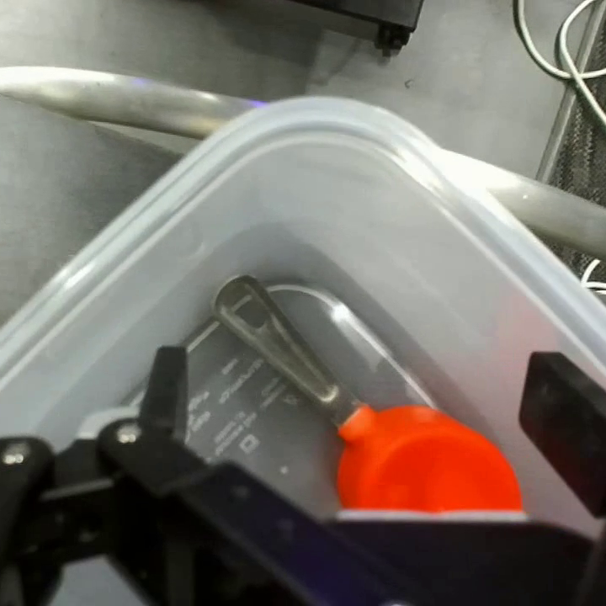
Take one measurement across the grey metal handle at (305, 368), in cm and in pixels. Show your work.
True size ≈ 6.4 cm
Edge pixels: (223, 286), (352, 415)
Apparent size = sqrt((352 - 223)^2 + (415 - 286)^2) = 182 px
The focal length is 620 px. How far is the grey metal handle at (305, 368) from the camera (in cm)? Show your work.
Depth = focal length * true size / apparent size = 620 * 6.4 / 182 = 21.8 cm
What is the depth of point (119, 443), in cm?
10.9
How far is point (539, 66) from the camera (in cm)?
108.6
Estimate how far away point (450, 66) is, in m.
1.088
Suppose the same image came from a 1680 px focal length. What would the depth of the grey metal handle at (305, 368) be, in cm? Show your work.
Depth = focal length * true size / apparent size = 1680 * 6.4 / 182 = 59.1 cm
